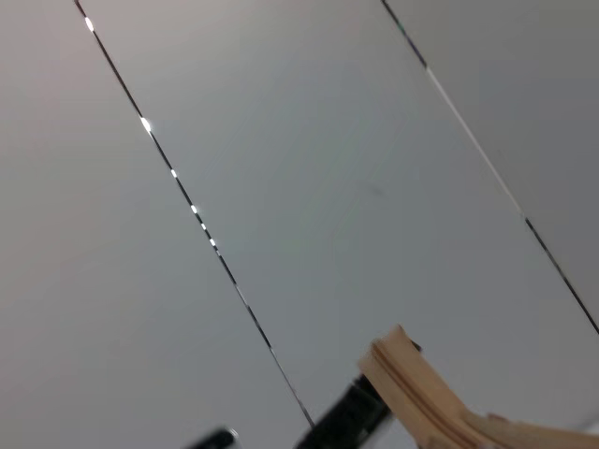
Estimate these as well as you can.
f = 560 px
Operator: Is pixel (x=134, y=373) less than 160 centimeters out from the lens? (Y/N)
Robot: Y
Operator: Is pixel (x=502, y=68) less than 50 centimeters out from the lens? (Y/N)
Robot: N
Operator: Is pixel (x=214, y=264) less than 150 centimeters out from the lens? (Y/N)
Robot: Y
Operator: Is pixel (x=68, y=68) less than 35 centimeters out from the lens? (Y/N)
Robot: N
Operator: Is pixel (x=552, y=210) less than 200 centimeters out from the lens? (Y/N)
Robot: Y
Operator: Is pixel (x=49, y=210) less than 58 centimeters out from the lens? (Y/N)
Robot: N
